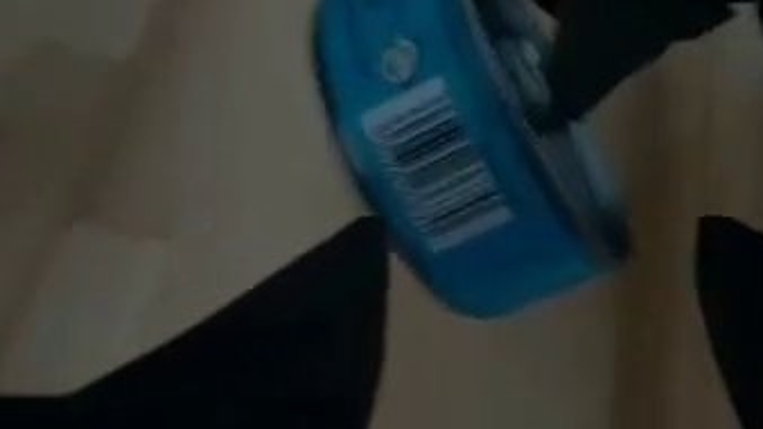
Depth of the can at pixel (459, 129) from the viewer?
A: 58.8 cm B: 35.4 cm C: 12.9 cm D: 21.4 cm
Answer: C
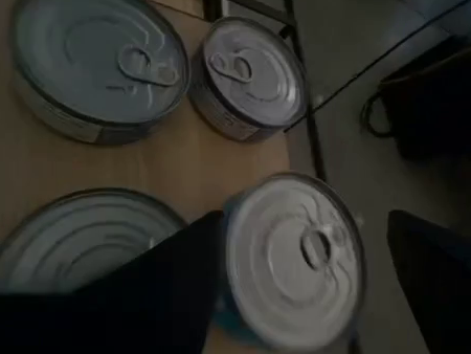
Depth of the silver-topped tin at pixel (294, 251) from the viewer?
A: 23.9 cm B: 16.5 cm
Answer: B
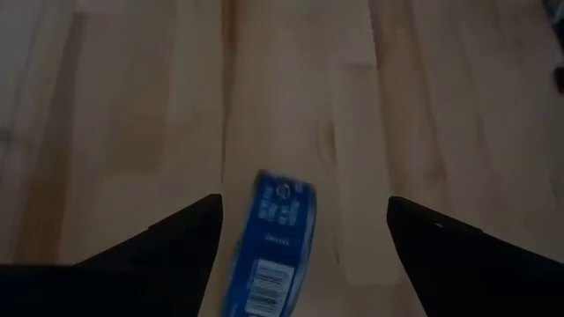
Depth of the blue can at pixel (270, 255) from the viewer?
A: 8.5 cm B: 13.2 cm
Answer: B
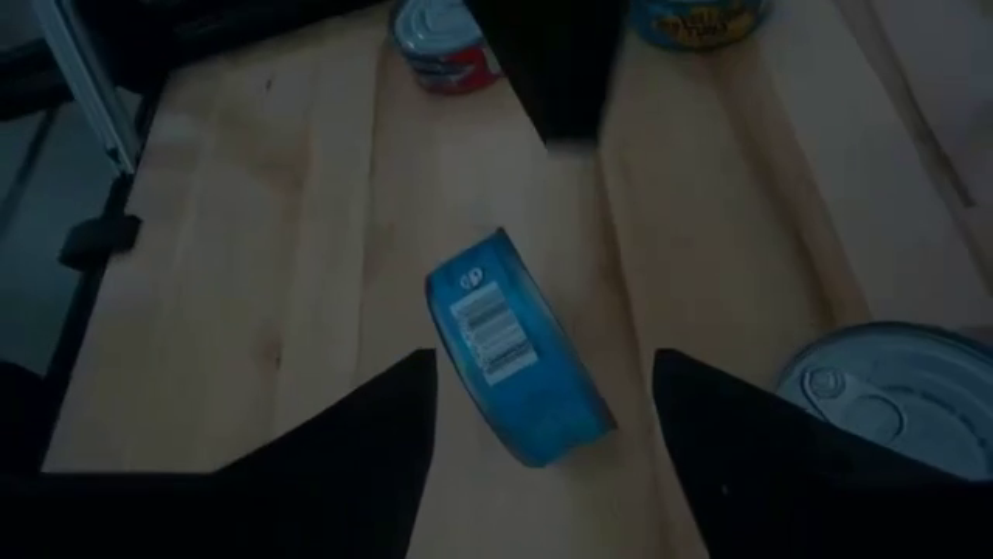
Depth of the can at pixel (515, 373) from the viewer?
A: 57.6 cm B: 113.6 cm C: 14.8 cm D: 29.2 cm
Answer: C
